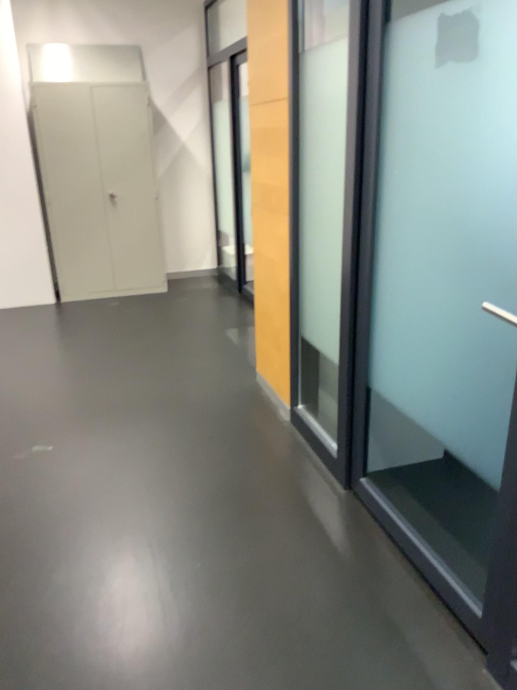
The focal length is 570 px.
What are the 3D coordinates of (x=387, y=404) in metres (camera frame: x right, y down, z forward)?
(0.56, 0.29, 2.44)

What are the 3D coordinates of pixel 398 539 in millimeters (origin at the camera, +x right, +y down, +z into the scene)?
(503, 718, 2018)

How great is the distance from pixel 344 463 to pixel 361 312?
2.20 feet

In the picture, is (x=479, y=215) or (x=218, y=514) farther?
(x=218, y=514)

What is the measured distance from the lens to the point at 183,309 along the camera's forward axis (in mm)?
4930

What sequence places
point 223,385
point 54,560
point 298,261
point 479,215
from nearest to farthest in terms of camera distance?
point 479,215 → point 54,560 → point 298,261 → point 223,385

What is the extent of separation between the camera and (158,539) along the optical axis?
2.14 meters

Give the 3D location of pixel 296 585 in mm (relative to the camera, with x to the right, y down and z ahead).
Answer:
(130, 830, 1900)

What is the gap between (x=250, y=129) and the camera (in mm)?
2945

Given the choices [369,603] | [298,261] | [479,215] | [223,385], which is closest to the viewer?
[479,215]

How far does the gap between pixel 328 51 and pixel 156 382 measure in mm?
2102

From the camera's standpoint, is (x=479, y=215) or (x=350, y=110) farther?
(x=350, y=110)

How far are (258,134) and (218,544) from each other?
78.2 inches

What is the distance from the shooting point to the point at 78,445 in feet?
9.22

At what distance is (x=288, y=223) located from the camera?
8.79 feet

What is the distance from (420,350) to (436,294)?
213mm

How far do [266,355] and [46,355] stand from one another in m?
1.70

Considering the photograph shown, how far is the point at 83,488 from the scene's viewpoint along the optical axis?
8.07ft

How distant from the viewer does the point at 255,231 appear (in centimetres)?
315

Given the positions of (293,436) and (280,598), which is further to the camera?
(293,436)

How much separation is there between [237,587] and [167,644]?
0.30m

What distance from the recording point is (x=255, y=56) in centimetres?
283

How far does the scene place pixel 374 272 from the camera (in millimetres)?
2037
